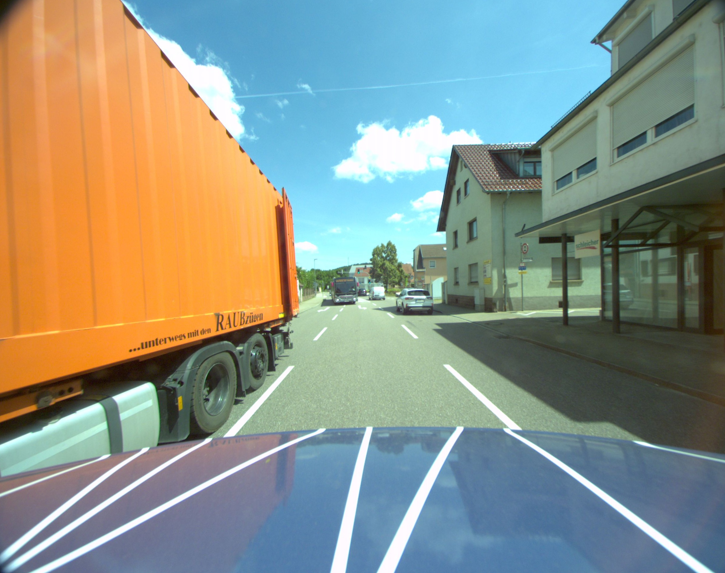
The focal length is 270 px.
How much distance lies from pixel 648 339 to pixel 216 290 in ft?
35.1

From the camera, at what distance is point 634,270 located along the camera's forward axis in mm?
8464

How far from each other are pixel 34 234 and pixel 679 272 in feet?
39.3

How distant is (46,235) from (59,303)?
1.31 ft

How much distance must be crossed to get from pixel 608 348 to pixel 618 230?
3506 millimetres

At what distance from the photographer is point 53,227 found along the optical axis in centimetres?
166

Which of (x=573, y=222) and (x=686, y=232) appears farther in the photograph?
(x=573, y=222)

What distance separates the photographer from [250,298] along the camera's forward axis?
436cm

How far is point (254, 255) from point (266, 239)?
2.37 feet

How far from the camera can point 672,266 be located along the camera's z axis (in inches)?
294

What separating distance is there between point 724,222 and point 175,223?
908 cm

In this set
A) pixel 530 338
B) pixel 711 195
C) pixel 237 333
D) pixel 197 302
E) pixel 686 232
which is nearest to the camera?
pixel 197 302

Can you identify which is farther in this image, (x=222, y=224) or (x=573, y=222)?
(x=573, y=222)

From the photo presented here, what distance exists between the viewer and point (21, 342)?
1480mm

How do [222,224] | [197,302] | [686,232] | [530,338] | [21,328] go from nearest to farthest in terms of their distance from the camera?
[21,328] < [197,302] < [222,224] < [686,232] < [530,338]

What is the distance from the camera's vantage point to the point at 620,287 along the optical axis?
8.97 meters

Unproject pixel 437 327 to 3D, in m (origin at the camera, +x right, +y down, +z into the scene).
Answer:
(3.23, 1.79, 11.37)

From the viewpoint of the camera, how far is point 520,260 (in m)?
14.8

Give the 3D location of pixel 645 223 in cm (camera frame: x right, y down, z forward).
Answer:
(782, -173, 723)

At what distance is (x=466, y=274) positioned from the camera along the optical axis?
744 inches

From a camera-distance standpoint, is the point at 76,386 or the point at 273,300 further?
the point at 273,300

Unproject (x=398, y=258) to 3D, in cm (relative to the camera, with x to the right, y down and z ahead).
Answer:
(793, -599, 5843)

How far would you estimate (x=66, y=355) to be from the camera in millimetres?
1661
